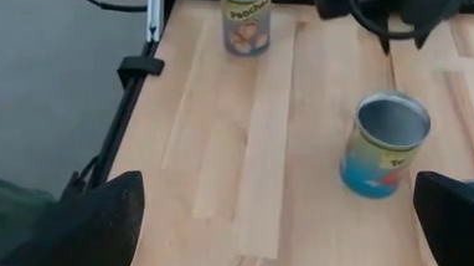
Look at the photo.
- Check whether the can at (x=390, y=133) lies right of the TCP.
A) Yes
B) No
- A
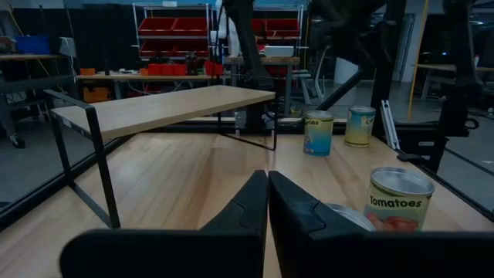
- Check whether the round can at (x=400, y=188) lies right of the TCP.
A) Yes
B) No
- A
